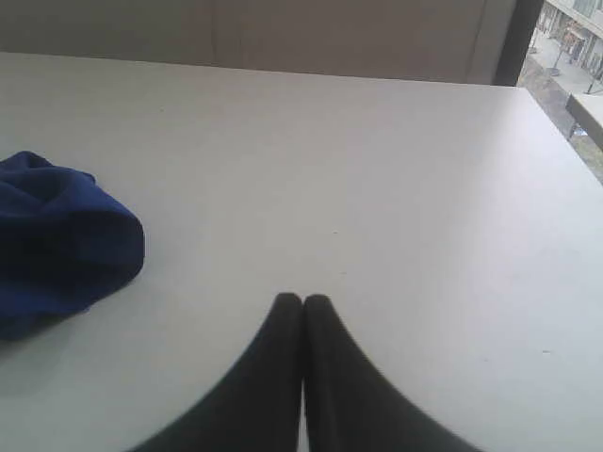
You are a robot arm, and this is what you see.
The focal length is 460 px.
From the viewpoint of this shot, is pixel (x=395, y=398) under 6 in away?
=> yes
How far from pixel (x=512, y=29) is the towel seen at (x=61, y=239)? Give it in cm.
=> 106.1 cm
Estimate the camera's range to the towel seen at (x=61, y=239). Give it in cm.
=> 32.3 cm
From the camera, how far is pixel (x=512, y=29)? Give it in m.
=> 1.056 m
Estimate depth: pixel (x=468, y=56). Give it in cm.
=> 107.2 cm
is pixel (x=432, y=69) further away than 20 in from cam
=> yes
